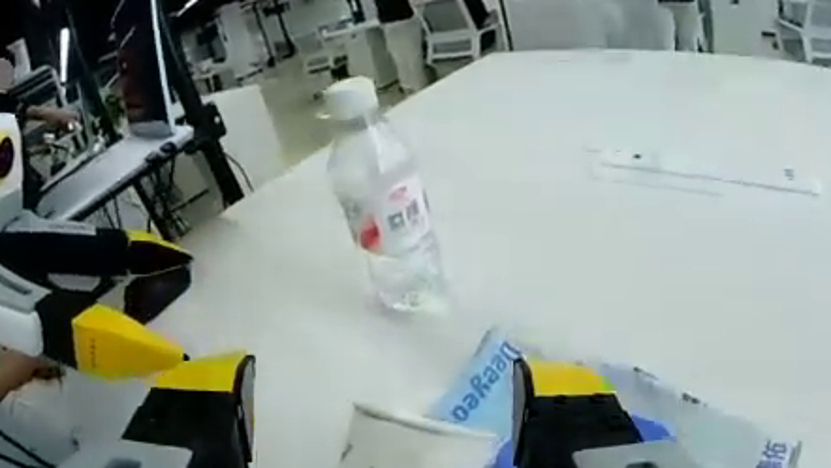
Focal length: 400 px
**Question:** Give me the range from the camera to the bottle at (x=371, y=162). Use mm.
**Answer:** 248 mm

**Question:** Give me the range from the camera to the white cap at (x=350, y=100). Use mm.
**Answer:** 239 mm

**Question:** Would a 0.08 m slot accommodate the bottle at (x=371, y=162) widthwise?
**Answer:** yes

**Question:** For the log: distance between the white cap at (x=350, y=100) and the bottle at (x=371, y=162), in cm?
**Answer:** 4.1 cm

